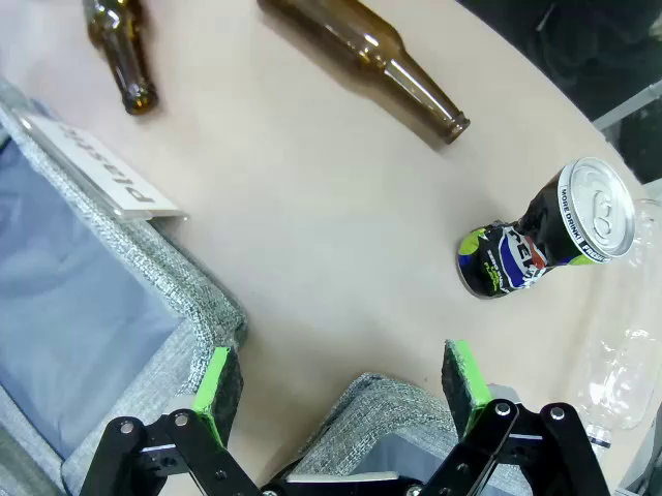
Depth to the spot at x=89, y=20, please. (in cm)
21.5cm

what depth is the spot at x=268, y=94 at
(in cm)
27.0cm

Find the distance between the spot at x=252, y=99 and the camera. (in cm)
26.7cm

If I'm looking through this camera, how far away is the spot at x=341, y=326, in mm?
256mm

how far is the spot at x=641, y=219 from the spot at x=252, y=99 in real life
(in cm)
41.7cm

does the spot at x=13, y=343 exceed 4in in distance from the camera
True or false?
True

